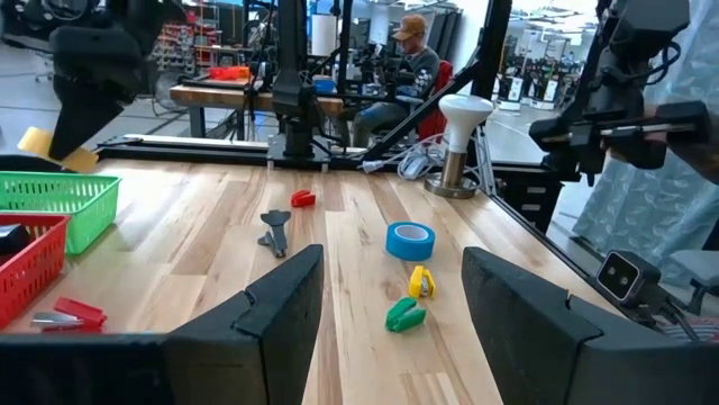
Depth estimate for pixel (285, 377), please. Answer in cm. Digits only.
7.2

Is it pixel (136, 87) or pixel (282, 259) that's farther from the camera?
pixel (282, 259)

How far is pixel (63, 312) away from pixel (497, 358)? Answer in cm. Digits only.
35.6

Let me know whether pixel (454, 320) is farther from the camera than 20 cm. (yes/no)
yes

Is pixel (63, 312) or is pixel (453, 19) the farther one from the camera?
pixel (453, 19)

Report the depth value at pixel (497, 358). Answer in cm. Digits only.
8.5

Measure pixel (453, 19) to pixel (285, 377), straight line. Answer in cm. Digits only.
349.0

